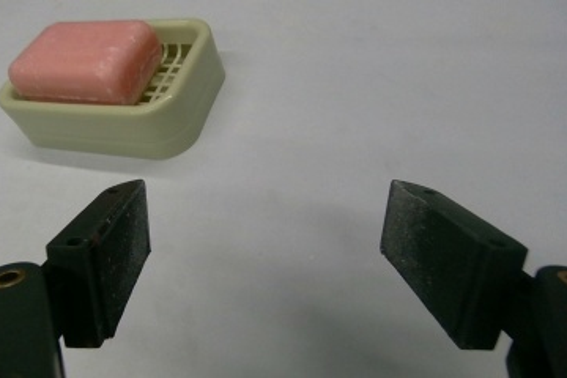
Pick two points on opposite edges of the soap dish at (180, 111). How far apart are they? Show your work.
Real size ≈ 12.7 cm
Opposite edges: (32, 143), (220, 63)
Apparent size = √((220 − 32)² + (143 − 63)²) = 204 px
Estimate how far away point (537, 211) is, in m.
0.14
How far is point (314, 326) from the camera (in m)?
0.13
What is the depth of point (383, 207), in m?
0.15
